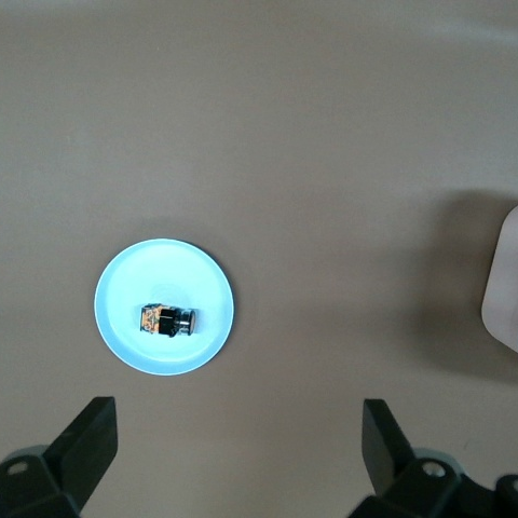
Comparing the blue plate at (169,272) and the tiny black orange-banded switch at (160,318), the physically smaller object is the tiny black orange-banded switch.
Given the location of the blue plate at (169,272), the move that brings the tiny black orange-banded switch at (160,318) there in camera terms is 8 mm right, 60 mm up and 21 mm forward.
